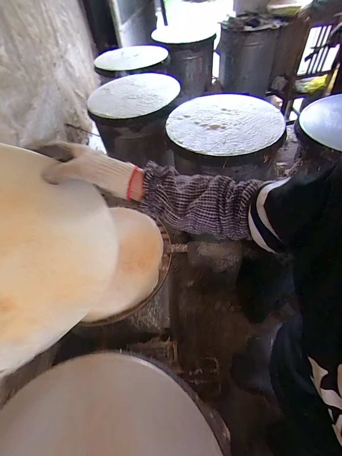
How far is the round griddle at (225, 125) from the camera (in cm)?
84.7
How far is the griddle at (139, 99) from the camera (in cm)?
99.0
